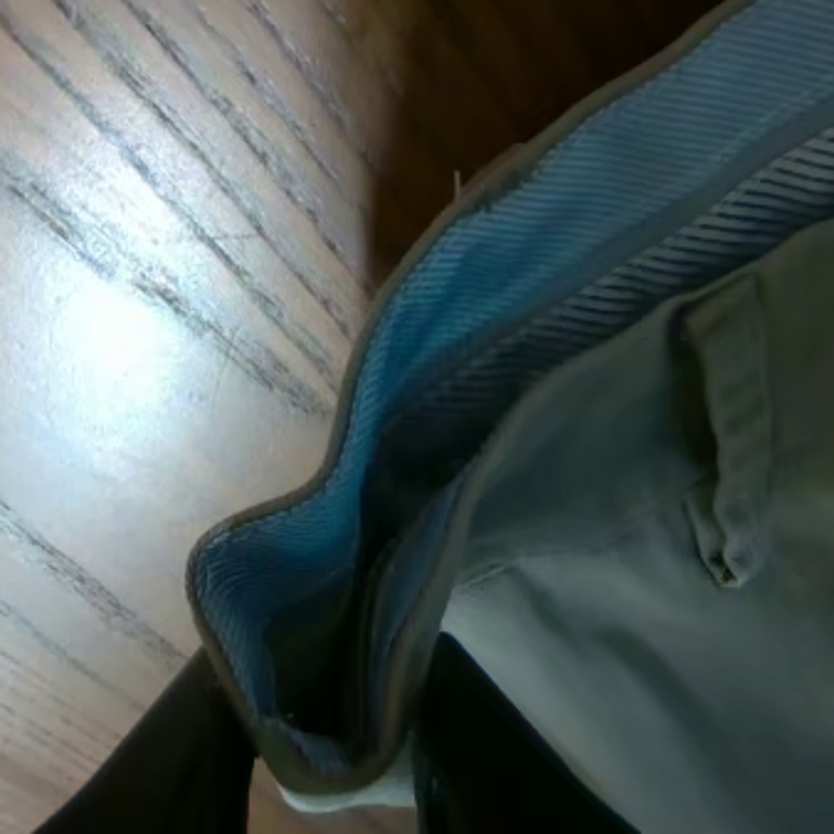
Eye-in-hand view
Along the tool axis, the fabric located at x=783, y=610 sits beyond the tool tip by 4.0 centimeters.
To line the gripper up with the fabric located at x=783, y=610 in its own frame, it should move 8.1 centimeters to the right and 2.5 centimeters down.
